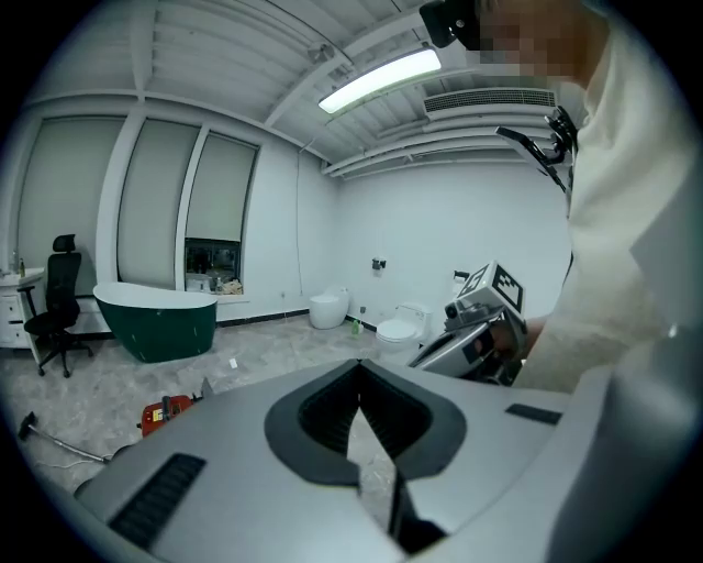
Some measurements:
1. Depth to pixel (235, 165), please.
[A] 8.28 m [B] 3.76 m [C] 1.71 m [D] 18.21 m
C
2. Range to pixel (484, 322)?
[A] 0.15 m [B] 0.10 m
A
3. Under 1.1 m from the camera, pixel (250, 191)?
[A] Yes [B] No
B
4. i need the depth for pixel (313, 142)
[A] 1.13 m [B] 0.60 m [C] 2.13 m
C
5. What's the range from the camera to pixel (353, 211)?
[A] 13.32 m [B] 4.59 m [C] 2.70 m [D] 7.82 m
C
6. If I drew a straight line from pixel (353, 211) to pixel (484, 322), how long would it be?
[A] 4.13 m [B] 8.80 m [C] 2.83 m [D] 6.03 m
C
